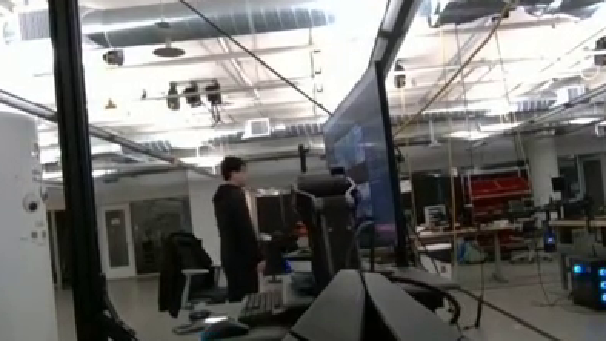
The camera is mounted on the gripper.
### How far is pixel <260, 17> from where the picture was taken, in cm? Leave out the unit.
365.6

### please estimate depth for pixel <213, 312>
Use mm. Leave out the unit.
1508

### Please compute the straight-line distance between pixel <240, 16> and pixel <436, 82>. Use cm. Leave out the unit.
244.6

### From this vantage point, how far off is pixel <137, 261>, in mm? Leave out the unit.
5061

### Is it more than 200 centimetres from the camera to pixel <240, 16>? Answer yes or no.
Yes.

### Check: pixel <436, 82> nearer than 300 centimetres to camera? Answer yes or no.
No.

